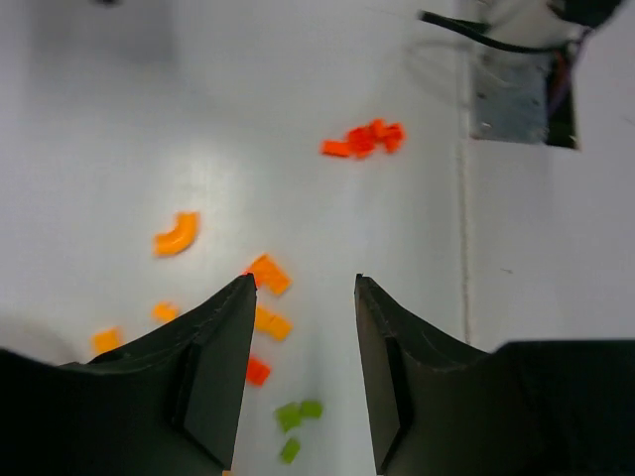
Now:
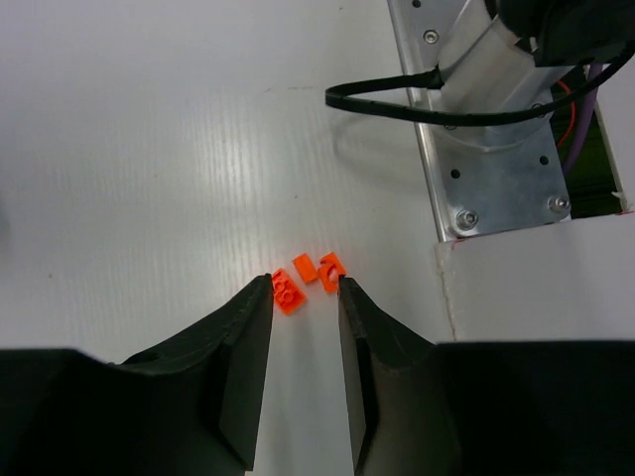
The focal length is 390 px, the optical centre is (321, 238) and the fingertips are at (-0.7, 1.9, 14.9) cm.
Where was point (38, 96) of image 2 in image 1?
out of view
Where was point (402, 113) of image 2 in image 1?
[466, 31]
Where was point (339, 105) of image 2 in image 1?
[426, 19]
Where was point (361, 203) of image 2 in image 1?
[416, 101]
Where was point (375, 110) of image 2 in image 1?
[450, 25]
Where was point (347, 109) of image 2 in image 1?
[431, 22]
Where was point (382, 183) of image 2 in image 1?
[432, 91]
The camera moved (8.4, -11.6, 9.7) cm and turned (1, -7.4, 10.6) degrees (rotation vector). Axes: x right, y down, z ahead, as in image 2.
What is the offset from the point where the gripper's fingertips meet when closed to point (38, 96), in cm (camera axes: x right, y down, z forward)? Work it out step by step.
In image 1: out of view, so can't triangulate
Depth by eye ≈ 24.6 cm
Right of the camera ≈ -18.1 cm
Down from the camera ≈ -9.1 cm
From the fingertips = (right, down, depth) - fingertips = (-18.1, -9.1, 24.6) - (-0.7, 1.9, 14.9) = (-17.4, -11.0, 9.7) cm
Would the fingertips close on that exact spot? no
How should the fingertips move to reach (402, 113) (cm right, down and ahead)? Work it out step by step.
In image 1: (466, 31)
Lens distortion: small
With the camera's turn undone = (466, 31) rotated by (-1, 7.4, -10.6) degrees = (482, 0)
Disparity in y = 0 - 113 = -113 px
Pixels from centre = 0 - 238 = -238 px
Depth = (focal length * move down - pixels from centre * move ahead) / disparity = (390 * (-11.6) - (-238) * 9.7) / (-113) = (-4524 - (-2308.6)) / (-113) = -2215.4 / (-113) = 19.6 cm
Right of the camera = (x - centre x) * depth / focal length = (402 - 321) * 19.6 / 390 = 4.1 cm
Down from the camera = (y - centre y) * depth / focal length = (113 - 238) * 19.6 / 390 = -6.3 cm
From the fingertips = (right, down, depth) - fingertips = (4.1, -6.3, 19.6) - (-0.7, 1.9, 14.9) = (4.8, -8.2, 4.7) cm
Would the fingertips close on that exact spot? no
